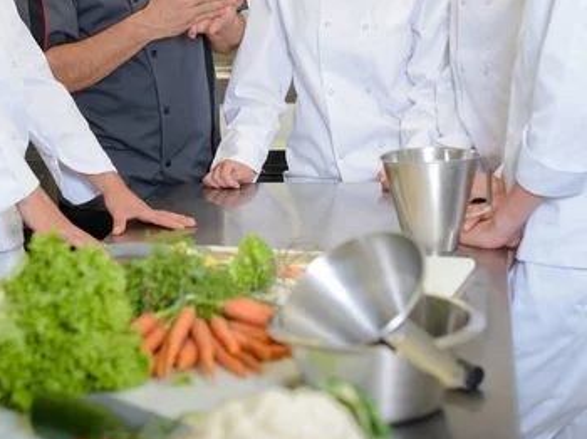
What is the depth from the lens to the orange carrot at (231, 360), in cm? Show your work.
Edge pixels: (212, 344), (246, 375)
True size across the line of sight ~ 5.6 cm
Size in the image = sqrt((246 - 212)**2 + (375 - 344)**2) = 46 px
Focal length ~ 1240 px
Distance = focal length * true size / size in the image = 1240 * 5.6 / 46 = 151.0 cm
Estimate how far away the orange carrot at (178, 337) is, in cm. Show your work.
Edge pixels: (191, 306), (158, 375)
True size across the line of sight ~ 9.6 cm
Size in the image = sqrt((191 - 158)**2 + (375 - 306)**2) = 76 px
Distance = focal length * true size / size in the image = 1240 * 9.6 / 76 = 156.6 cm
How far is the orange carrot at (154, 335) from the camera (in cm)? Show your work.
Edge pixels: (167, 325), (143, 351)
True size across the line of sight ~ 4.5 cm
Size in the image = sqrt((167 - 143)**2 + (351 - 325)**2) = 35 px
Distance = focal length * true size / size in the image = 1240 * 4.5 / 35 = 159.4 cm
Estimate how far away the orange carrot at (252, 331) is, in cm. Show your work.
Edge pixels: (229, 324), (271, 338)
True size across the line of sight ~ 5.7 cm
Size in the image = sqrt((271 - 229)**2 + (338 - 324)**2) = 44 px
Distance = focal length * true size / size in the image = 1240 * 5.7 / 44 = 160.6 cm
